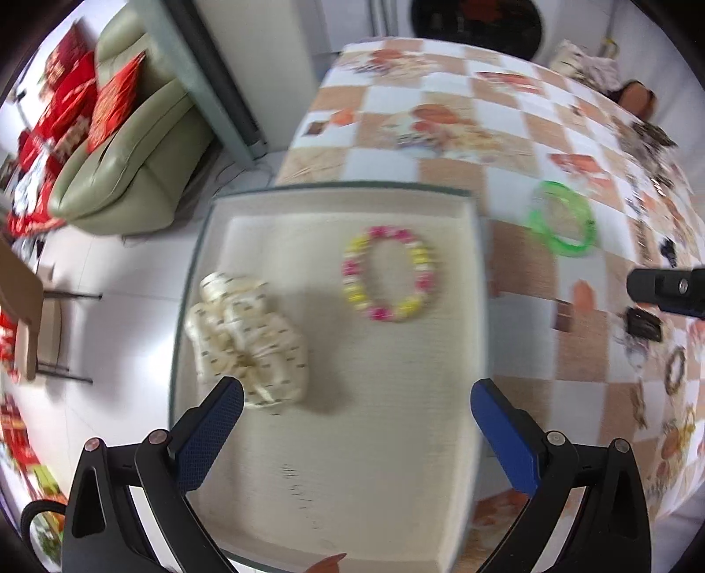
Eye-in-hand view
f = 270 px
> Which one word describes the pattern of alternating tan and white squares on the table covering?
Checkered
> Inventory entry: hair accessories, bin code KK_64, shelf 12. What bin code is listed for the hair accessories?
The bin code listed is KK_64.
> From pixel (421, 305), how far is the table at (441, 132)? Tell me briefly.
I get 0.189 m.
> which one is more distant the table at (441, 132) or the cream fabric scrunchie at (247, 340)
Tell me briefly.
The farther one is the table.
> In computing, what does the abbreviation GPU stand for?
Graphics processing unit
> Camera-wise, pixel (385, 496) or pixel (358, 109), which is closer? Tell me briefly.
The nearer one is pixel (385, 496).
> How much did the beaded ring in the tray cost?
The photo can't show what the beaded ring cost.
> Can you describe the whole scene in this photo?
A gripper with blue pads reaches over a pale tray holding a cream scrunchie and a ring of pink and yellow beads. Beside the tray is a table with a green ring and several small dark items on it. A pale green sofa with red cushions stands on a light tiled floor in the background.
